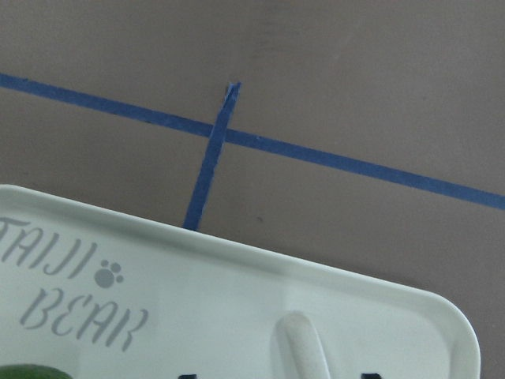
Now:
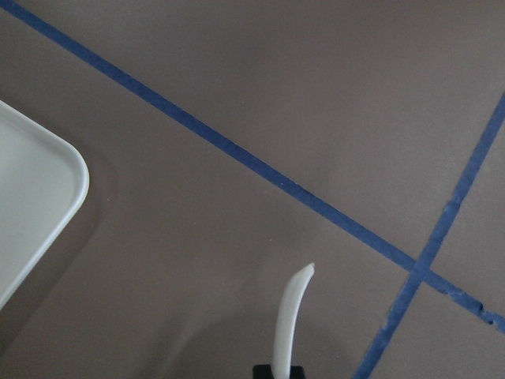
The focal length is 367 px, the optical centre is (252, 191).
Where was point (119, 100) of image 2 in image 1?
[432, 209]
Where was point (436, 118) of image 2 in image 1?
out of view
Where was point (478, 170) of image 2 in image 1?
out of view
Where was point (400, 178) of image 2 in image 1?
out of view
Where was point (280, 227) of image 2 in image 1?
out of view
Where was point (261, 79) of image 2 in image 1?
out of view
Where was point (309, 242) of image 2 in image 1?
out of view
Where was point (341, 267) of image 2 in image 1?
out of view
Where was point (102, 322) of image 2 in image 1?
out of view
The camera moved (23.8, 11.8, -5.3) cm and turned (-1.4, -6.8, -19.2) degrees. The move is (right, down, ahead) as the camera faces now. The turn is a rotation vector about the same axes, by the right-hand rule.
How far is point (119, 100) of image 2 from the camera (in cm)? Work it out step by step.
Match in image 1: (432, 209)
Lens distortion: small
Corrected for the turn = (432, 209) rotated by (1.4, 6.8, 19.2) degrees = (472, 271)
Disparity in x = 472 − 119 = 353 px
Pixels from centre = 472 − 252 = 220 px
Depth = (focal length × move right − pixels from centre × move ahead) / disparity = (367 × 23.8 − 220 × (-5.3)) / 353 = (8734.6 − (-1166)) / 353 = 9900.6 / 353 = 28.0 cm
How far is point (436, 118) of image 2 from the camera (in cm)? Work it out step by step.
Match in image 1: out of view, so can't triangulate
Estimated depth ≈ 28.6 cm
